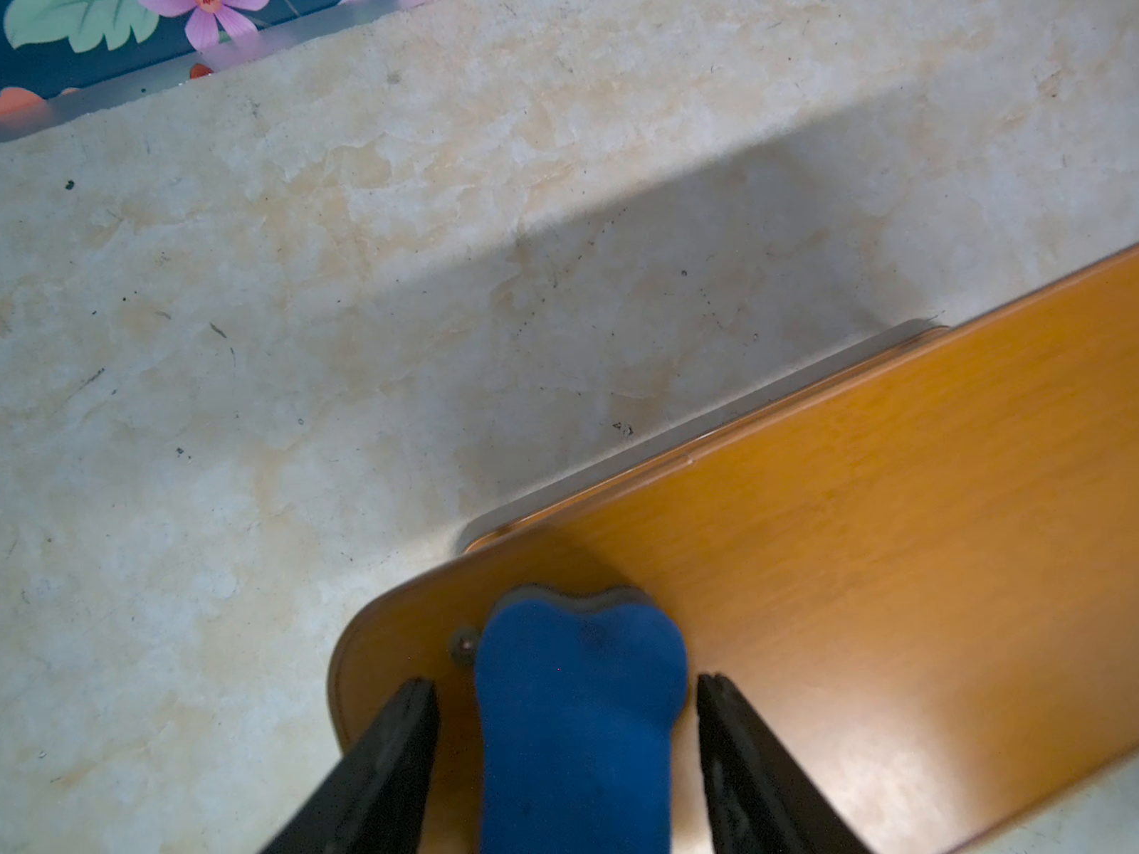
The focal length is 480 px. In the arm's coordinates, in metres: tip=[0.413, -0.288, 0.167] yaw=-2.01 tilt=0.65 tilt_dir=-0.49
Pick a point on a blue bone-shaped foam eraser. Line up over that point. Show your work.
Blue bone-shaped foam eraser: pixel (577, 739)
Where the gripper would land: (575, 699)
Error right in the picture ≈ 0.000 m
Error up in the picture ≈ -0.001 m
Picture right, in the arm's axes = (cos(yaw), sin(yaw)) = (cos(-2.01), sin(-2.01)) = (-0.425, -0.905)
Picture up, in the arm's axes = (-sin(yaw), cos(yaw)) = (0.905, -0.425)
Move = error right × picture right + error up × picture up = 0.000 × (-0.425, -0.905) + (-0.001) × (0.905, -0.425) = (-0.001, 0.000) m
Goal = tip + move = (0.413, -0.288) + (-0.001, 0.000) = (0.412, -0.288) m
Length of the move = √((-0.001)² + 0.000²) = 0.001 m
Lined up before the move (within 0.02 m)? 0.001 < 0.02, so yes
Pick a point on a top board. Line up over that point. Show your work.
Top board: pixel (949, 518)
Where the gripper would land: (575, 699)
Error right in the picture ≈ 0.086 m
Error up in the picture ≈ 0.033 m
Picture right, in the arm's axes = (cos(yaw), sin(yaw)) = (cos(-2.01), sin(-2.01)) = (-0.425, -0.905)
Picture up, in the arm's axes = (-sin(yaw), cos(yaw)) = (0.905, -0.425)
Move = error right × picture right + error up × picture up = 0.086 × (-0.425, -0.905) + 0.033 × (0.905, -0.425) = (-0.007, -0.092) m
Goal = tip + move = (0.413, -0.288) + (-0.007, -0.092) = (0.406, -0.380) m
Length of the move = √((-0.007)² + (-0.092)²) = 0.092 m
Lined up before the move (within 0.02 m)? 0.092 ≥ 0.02, so no
